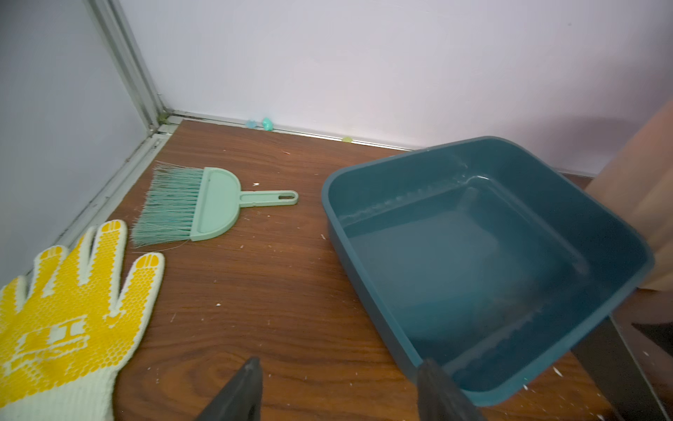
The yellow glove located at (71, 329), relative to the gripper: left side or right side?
Going by the photo, left.
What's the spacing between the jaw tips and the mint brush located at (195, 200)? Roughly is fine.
The gap is 31 cm.
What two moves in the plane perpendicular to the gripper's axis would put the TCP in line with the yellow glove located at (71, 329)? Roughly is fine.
Shift 24 cm left and 8 cm down.
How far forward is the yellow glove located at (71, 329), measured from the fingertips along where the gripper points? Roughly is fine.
Looks like 9 cm.
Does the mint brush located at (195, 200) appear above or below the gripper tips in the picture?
The mint brush located at (195, 200) appears above the gripper tips in the picture.
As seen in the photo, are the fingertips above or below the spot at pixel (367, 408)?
In the photo, the fingertips are above the spot at pixel (367, 408).
